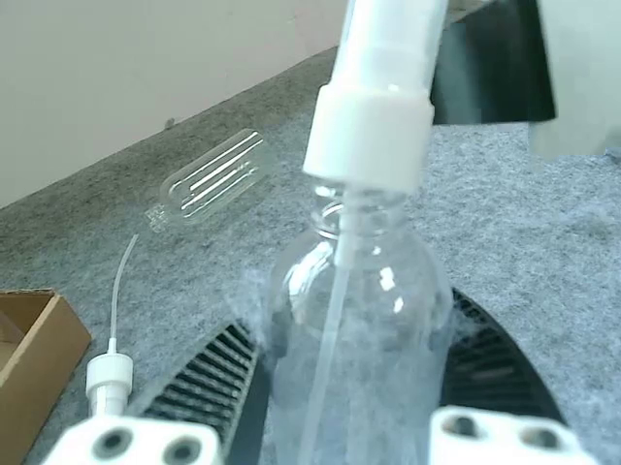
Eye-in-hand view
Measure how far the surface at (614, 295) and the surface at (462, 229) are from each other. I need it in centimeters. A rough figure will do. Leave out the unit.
9
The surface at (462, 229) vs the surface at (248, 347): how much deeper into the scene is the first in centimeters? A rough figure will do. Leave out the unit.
18
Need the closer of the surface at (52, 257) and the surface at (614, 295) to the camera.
surface at (614, 295)
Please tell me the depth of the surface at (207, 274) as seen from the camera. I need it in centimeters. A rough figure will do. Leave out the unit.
30
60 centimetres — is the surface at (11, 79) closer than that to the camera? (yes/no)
Yes
